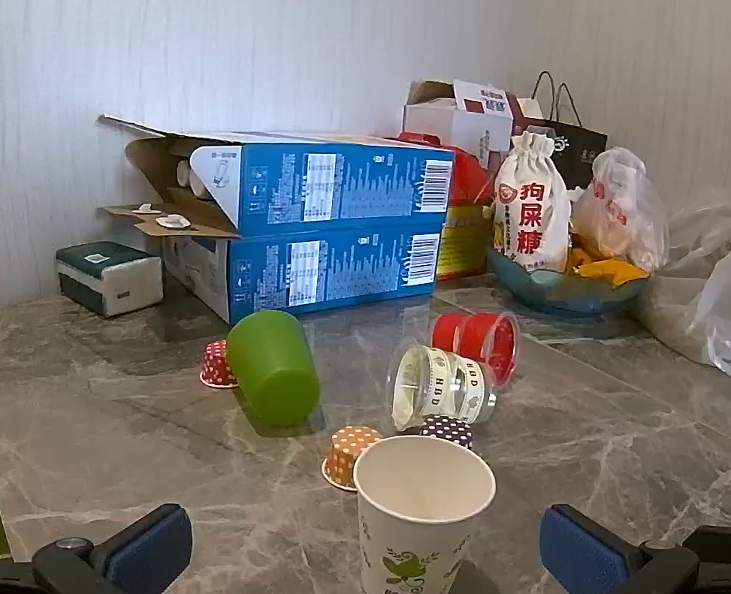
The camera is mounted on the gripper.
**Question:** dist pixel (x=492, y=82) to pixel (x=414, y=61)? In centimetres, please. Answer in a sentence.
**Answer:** The distance is about 22.6 centimeters.

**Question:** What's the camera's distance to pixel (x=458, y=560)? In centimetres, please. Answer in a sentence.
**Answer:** I'd say 25.8 centimeters.

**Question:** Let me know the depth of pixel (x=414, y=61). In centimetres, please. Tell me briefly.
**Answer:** About 98.5 centimeters from the camera.

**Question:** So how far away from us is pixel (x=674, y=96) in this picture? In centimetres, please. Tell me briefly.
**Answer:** Around 95.1 centimeters.

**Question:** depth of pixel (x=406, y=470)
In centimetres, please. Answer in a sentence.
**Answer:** The camera is 28.9 centimeters from pixel (x=406, y=470).

